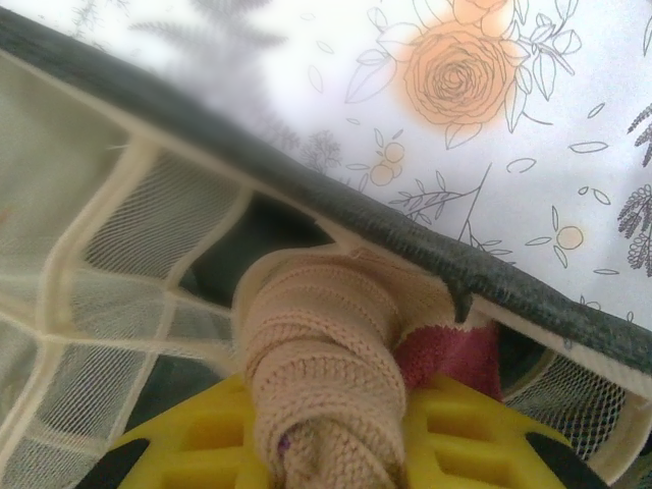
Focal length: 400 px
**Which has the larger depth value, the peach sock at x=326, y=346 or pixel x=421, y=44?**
pixel x=421, y=44

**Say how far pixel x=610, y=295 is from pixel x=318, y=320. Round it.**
roughly 14 cm

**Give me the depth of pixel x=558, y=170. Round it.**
roughly 15 cm

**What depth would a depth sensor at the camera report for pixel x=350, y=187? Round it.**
roughly 17 cm

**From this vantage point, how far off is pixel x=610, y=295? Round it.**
roughly 15 cm

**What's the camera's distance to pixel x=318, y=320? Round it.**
roughly 7 cm

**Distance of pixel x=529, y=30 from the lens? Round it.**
roughly 15 cm

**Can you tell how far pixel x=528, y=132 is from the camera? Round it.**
roughly 15 cm

